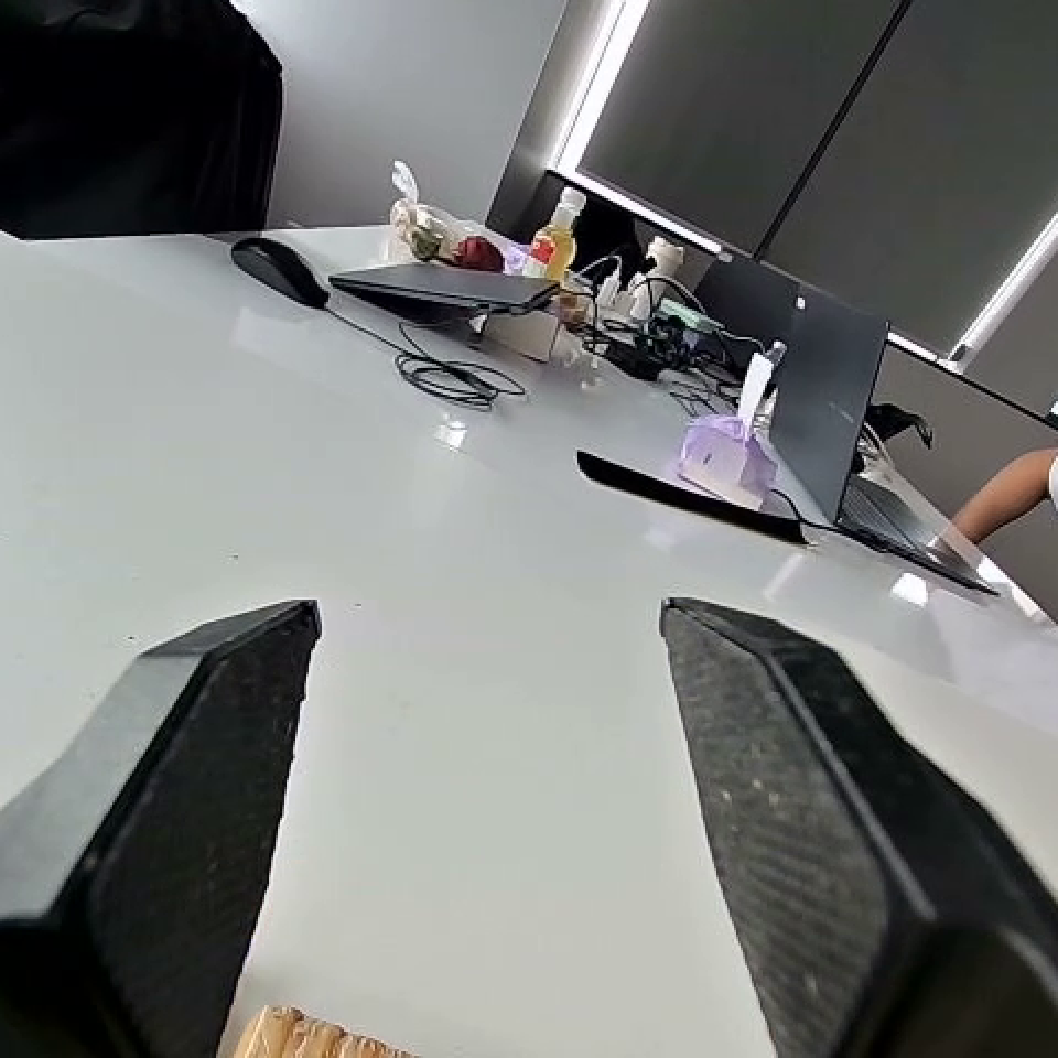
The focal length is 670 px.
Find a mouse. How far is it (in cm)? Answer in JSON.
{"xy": [265, 258], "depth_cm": 67.3}
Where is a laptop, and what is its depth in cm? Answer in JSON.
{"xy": [829, 373], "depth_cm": 86.6}
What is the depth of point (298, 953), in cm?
18.8
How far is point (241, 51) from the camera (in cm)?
67.8
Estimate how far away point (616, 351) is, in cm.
110.9
